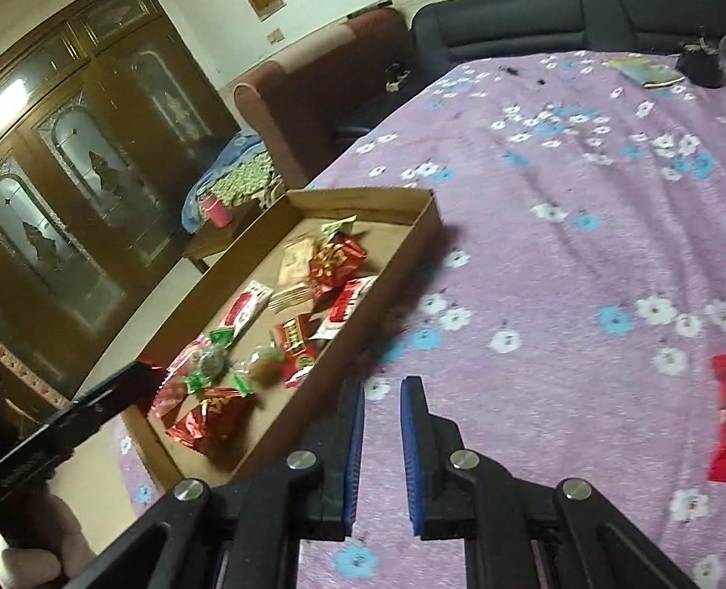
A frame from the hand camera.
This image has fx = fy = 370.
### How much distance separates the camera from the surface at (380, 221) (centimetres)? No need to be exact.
35

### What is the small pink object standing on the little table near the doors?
A bottle

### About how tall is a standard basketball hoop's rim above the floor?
About 3.05 metres (10 feet)

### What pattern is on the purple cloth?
White and blue flowers

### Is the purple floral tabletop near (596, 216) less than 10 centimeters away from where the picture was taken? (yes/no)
no

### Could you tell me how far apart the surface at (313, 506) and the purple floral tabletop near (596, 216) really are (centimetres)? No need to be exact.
27

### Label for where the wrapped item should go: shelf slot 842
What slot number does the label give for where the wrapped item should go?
The label gives slot number 842.

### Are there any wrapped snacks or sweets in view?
Yes, there are several wrapped snacks or sweets.

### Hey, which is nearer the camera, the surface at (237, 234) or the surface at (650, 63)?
surface at (650, 63)

